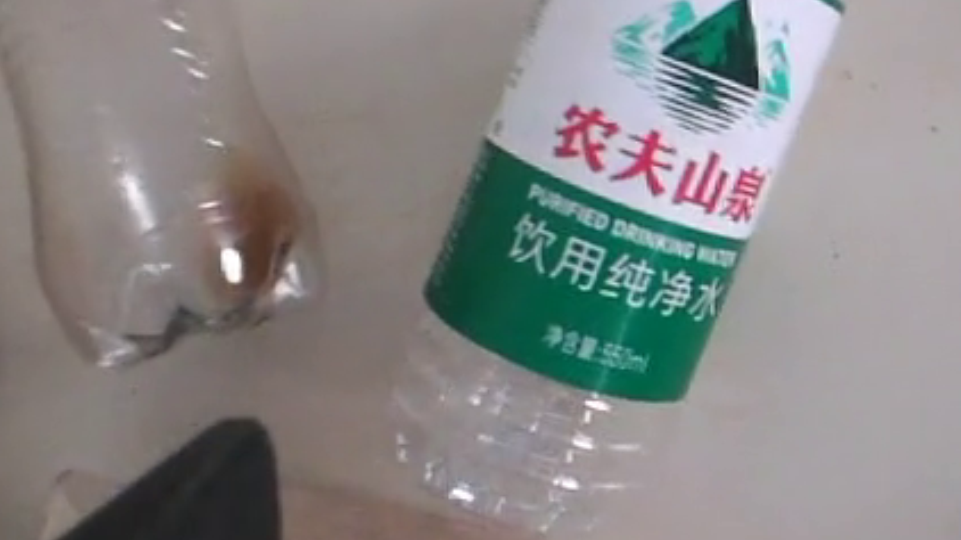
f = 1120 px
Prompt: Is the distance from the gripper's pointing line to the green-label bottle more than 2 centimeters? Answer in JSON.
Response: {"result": false}

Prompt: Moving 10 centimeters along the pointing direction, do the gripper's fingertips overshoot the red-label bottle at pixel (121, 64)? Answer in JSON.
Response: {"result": false}

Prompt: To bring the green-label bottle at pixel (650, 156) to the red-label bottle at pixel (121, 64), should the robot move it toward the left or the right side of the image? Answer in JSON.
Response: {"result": "left"}

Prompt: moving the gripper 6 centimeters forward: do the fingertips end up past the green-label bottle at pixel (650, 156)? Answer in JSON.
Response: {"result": false}

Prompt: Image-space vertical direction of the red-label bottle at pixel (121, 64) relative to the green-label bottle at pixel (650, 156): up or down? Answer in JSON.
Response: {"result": "up"}

